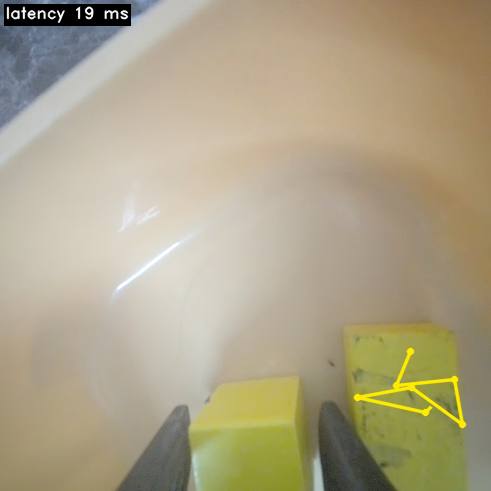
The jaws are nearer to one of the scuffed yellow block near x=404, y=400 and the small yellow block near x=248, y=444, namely the small yellow block.
